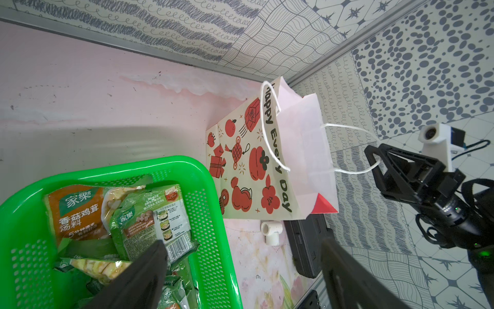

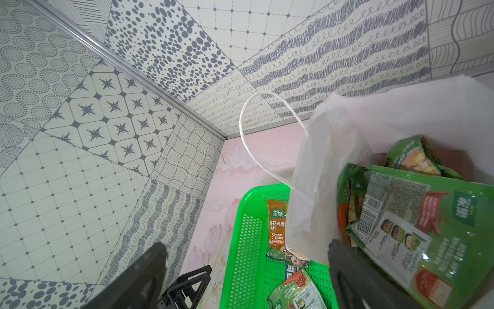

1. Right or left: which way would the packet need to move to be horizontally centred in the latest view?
left
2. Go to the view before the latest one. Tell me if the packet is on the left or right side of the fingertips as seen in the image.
left
